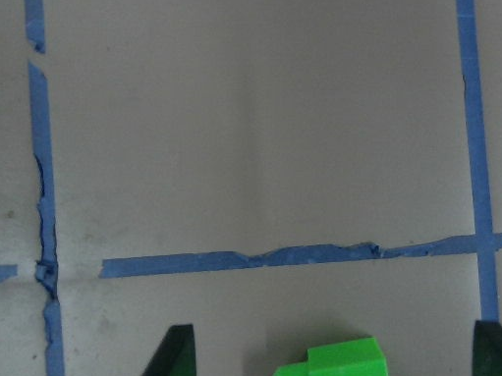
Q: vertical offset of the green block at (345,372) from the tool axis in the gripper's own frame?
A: 4.5 cm down
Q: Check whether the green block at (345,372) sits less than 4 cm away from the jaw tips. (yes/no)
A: no
